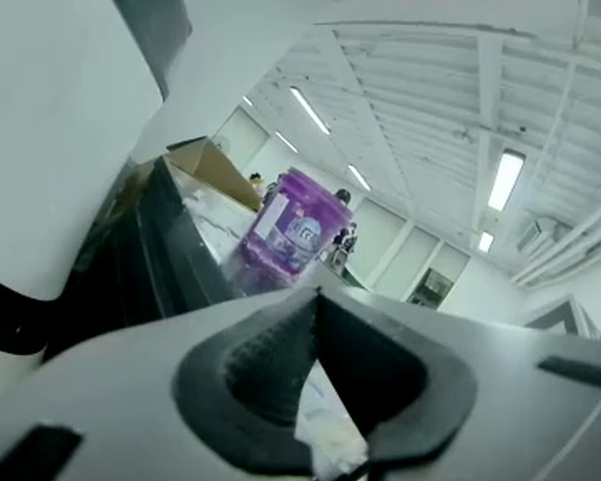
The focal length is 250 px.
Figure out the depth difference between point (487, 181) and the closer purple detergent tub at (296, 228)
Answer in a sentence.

It's 1.93 m deeper.

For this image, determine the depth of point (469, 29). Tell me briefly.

0.90 m.

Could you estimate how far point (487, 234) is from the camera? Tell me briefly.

Depth: 3.43 m.

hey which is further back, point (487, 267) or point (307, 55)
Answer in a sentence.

That would be point (487, 267).

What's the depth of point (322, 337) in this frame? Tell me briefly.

Estimated at 0.11 m.

